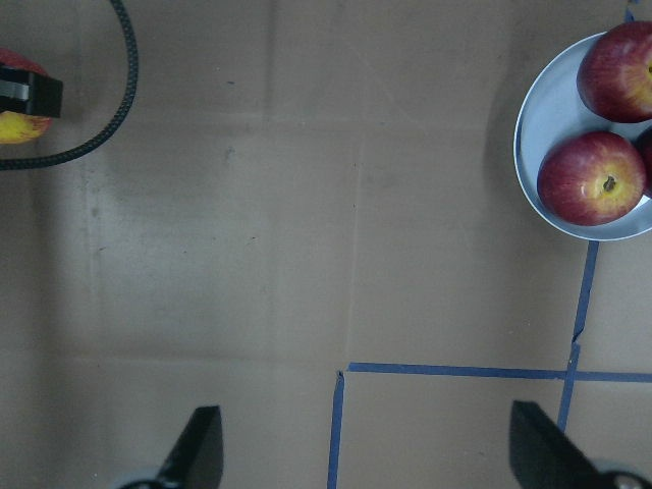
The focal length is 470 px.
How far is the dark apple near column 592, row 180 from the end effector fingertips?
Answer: 0.31 metres
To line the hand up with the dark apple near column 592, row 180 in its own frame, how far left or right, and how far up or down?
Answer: right 0.20 metres, up 0.09 metres
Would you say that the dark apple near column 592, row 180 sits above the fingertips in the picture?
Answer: yes
